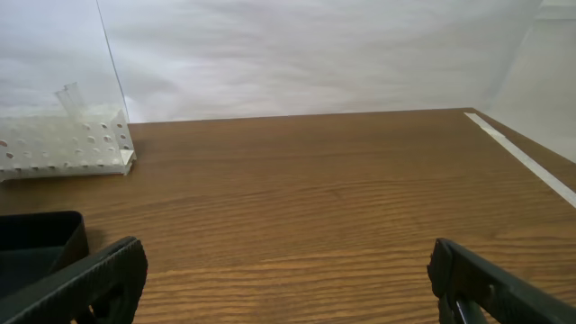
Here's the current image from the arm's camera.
If a hook dragged the rack @ <62, 143> horizontally until it lined up with the picture's centre, would it move right or left?
right
Would turning the camera to the right make the rack @ <62, 143> drift toward the edge of the frame?
yes
